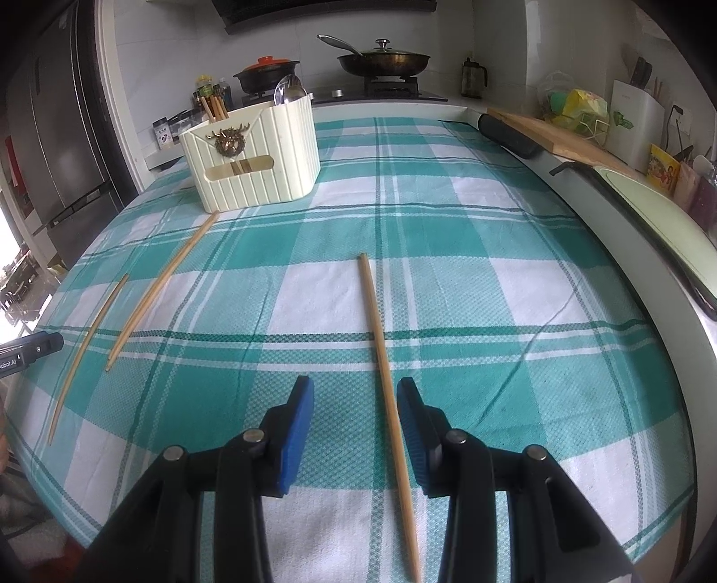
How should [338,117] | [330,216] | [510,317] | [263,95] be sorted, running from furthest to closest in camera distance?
[263,95], [338,117], [330,216], [510,317]

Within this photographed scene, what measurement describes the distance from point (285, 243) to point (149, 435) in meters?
0.209

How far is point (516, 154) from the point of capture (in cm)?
36.7

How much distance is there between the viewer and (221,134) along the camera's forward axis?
0.240 meters

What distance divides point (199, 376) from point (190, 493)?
5.10 inches

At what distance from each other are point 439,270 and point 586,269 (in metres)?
0.167

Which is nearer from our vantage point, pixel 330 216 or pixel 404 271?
pixel 404 271

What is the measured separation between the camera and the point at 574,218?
0.263 meters

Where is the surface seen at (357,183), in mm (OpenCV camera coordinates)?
(4, -167, 335)

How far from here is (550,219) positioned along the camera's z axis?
26.3 centimetres

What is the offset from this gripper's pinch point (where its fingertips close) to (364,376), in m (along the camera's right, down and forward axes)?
(0.005, 0.003, 0.033)

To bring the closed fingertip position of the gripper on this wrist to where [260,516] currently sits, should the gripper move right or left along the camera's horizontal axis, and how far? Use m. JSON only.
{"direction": "left", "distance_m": 0.023}

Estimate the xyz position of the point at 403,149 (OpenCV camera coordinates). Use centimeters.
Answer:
(8.9, -28.9, 42.8)

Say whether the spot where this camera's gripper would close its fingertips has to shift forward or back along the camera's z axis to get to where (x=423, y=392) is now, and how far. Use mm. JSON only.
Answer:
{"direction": "forward", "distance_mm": 22}

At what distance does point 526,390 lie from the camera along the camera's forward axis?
0.141 metres

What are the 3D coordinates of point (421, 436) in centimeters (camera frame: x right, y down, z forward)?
(2.1, 3.9, 7.8)

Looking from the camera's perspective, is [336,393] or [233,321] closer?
[336,393]

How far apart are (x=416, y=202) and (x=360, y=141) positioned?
29.1cm

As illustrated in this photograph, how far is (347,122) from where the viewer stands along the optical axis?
0.595m

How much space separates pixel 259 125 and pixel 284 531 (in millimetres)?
349

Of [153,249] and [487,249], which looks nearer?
[487,249]

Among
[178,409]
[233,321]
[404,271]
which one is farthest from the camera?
[404,271]

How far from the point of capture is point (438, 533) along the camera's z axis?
96mm

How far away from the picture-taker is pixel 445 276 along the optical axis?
0.210m

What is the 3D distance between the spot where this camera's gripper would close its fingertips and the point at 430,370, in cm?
5.5

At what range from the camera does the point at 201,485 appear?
0.062 m

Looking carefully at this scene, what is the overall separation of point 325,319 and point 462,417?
11.1 centimetres
